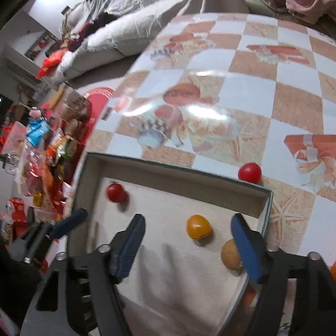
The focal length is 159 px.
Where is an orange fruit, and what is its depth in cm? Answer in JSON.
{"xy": [198, 226], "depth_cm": 12.7}
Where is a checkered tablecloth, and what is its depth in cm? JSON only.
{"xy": [295, 109], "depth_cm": 13.9}
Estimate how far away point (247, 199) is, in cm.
13.5
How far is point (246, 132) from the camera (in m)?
0.151
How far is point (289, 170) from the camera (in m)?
0.131
